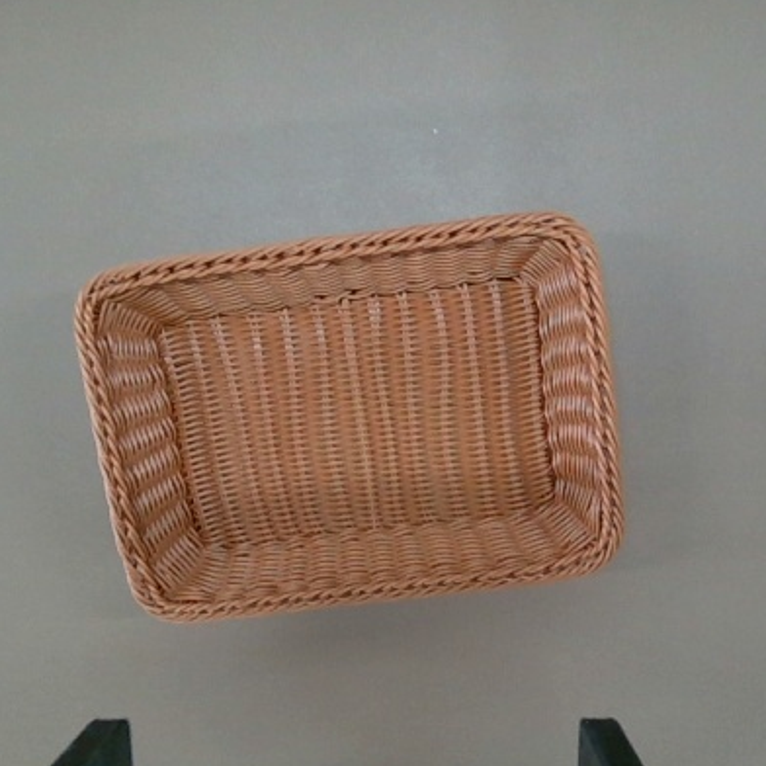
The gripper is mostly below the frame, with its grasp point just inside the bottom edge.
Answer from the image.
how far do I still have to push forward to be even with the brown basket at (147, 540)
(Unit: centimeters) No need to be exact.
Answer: 36 cm
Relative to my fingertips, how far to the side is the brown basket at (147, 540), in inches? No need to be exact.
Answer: left 7 in
